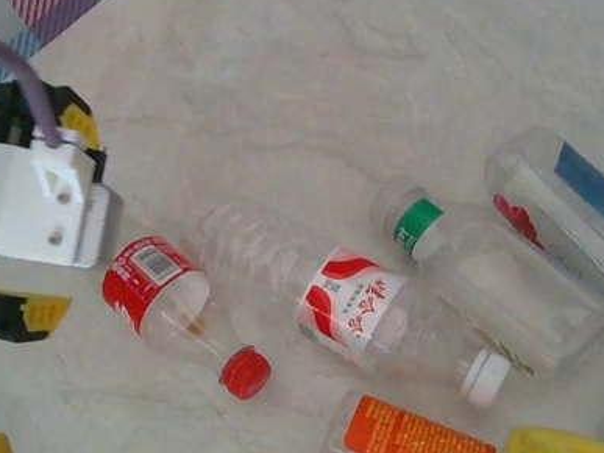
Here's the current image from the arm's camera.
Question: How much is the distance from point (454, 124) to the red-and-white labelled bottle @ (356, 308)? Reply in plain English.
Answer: Roughly 196 mm.

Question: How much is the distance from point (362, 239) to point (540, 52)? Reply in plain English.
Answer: Roughly 212 mm.

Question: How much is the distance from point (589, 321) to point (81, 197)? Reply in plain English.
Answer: Roughly 273 mm.

